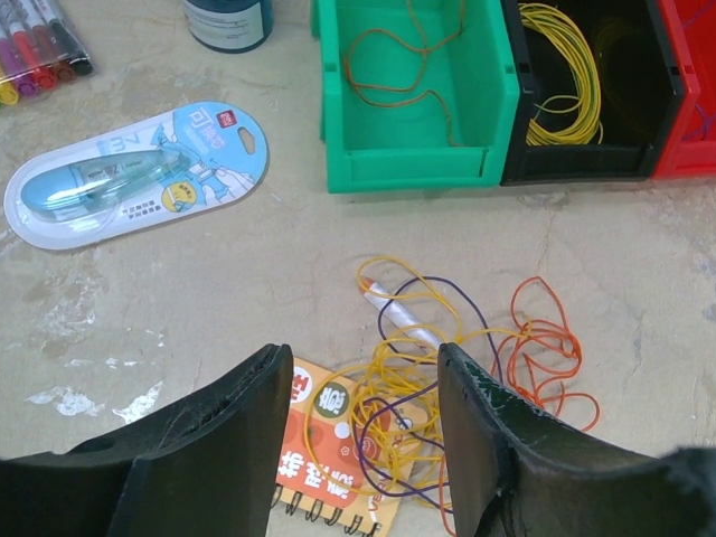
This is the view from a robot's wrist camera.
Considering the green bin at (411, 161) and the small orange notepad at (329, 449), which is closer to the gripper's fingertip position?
the small orange notepad
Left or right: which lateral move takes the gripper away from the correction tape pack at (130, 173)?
right
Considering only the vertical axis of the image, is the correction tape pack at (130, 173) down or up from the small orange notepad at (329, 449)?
up
